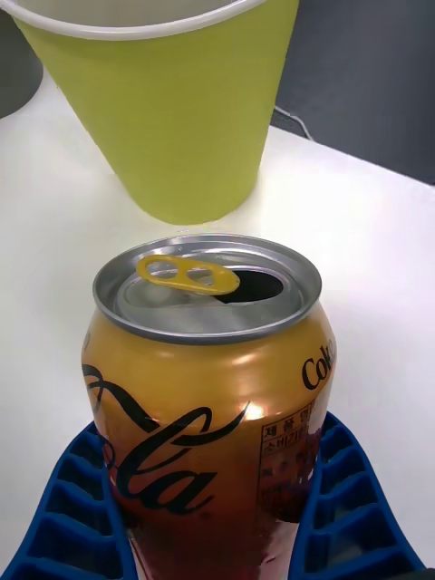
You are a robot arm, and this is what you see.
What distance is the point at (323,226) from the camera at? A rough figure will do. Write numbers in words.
Fifteen inches

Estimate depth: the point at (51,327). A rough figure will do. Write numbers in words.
Fourteen inches

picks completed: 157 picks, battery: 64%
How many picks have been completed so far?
157 picks

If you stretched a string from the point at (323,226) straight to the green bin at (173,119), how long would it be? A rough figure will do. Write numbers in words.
Eight inches

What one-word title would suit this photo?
Can

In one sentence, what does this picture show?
An opened gold and red cola can sits between two blue gripper fingers, with a yellow-green tapered container behind it on a white surface.

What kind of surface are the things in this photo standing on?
They are standing on a smooth, plain white surface that looks like a tabletop.

